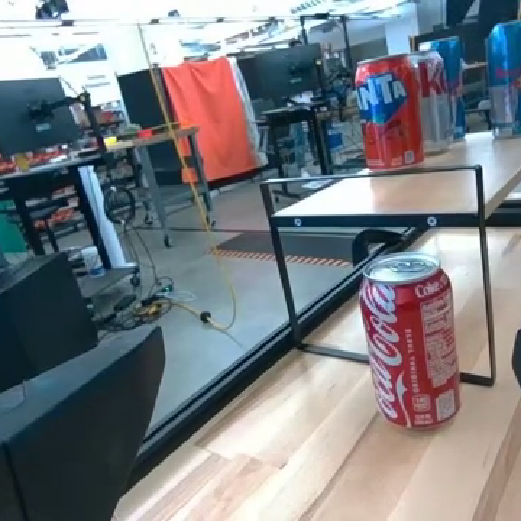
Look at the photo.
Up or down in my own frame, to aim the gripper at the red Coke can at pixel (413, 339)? down
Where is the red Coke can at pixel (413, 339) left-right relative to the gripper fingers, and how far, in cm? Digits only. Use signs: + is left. -6.7
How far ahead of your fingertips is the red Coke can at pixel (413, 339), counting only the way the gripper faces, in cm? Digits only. 18.3
